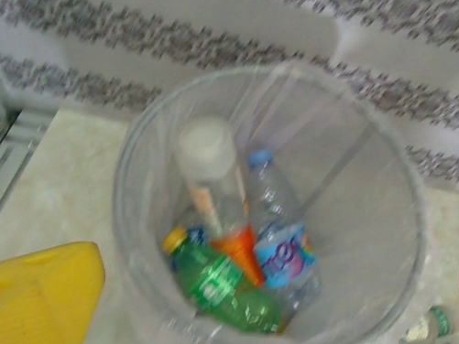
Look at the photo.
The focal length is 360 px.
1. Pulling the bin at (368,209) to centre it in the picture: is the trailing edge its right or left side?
right
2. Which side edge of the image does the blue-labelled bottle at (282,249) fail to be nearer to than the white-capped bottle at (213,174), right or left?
left
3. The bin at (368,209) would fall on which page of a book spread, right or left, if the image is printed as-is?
right
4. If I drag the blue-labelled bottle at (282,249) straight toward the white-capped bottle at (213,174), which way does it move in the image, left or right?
left
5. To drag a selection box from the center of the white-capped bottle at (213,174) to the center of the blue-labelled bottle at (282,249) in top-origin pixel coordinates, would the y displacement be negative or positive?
positive
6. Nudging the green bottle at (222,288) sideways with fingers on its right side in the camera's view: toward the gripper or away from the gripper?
away from the gripper
